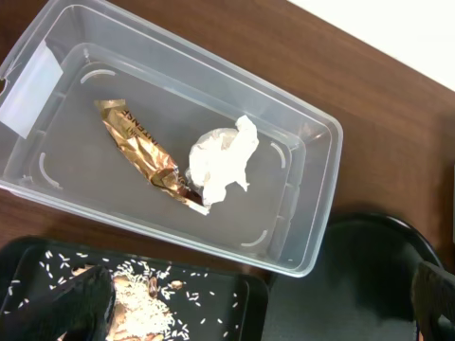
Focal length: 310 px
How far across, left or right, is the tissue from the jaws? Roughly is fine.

left: 49 millimetres

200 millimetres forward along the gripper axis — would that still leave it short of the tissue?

yes

